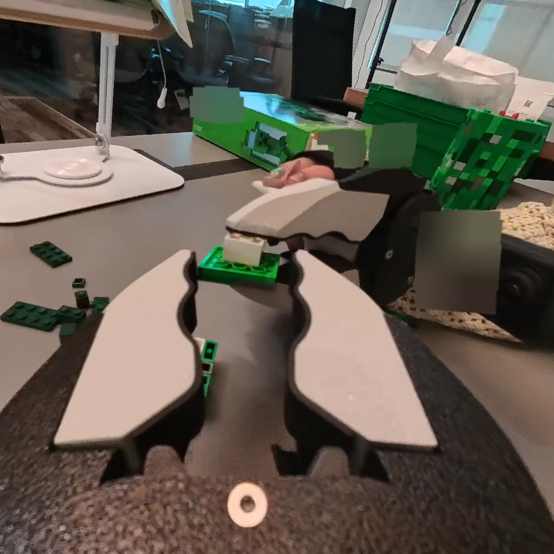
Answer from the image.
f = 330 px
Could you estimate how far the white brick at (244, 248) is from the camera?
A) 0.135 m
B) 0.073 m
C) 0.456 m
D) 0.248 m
A) 0.135 m
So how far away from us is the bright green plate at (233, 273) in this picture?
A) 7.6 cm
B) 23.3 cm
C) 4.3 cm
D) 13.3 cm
D) 13.3 cm
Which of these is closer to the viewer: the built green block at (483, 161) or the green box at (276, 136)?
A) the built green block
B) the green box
A) the built green block
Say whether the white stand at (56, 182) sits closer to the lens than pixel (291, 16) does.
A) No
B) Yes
B) Yes
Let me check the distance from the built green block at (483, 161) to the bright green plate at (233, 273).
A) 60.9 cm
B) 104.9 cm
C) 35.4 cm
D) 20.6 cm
C) 35.4 cm
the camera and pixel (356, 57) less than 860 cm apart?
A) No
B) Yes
B) Yes
